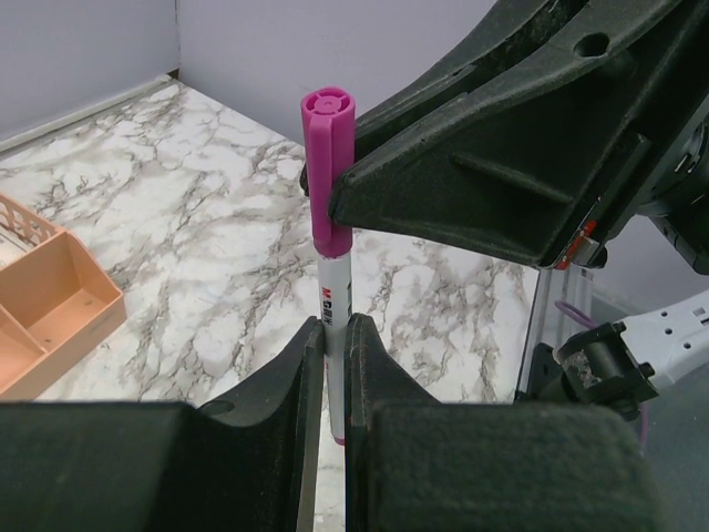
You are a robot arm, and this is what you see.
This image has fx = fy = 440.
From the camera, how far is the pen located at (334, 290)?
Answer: roughly 5.1 inches
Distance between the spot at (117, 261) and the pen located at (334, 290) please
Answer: roughly 17.9 inches
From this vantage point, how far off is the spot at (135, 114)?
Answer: roughly 26.6 inches
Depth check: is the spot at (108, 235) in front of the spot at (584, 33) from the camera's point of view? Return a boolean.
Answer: false
